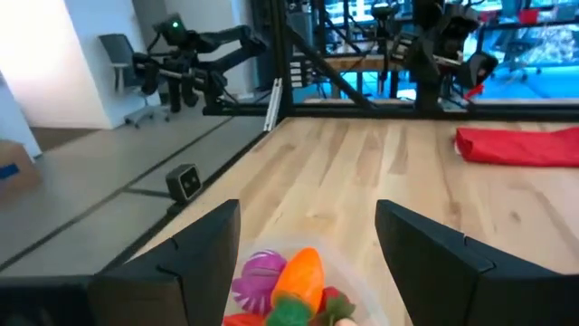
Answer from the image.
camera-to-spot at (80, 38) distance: 2.59m
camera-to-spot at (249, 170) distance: 0.54m
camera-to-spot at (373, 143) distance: 0.60m
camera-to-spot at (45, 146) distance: 2.83m
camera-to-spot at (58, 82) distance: 2.77m
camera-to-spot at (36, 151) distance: 2.47m
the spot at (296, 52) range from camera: 0.75m
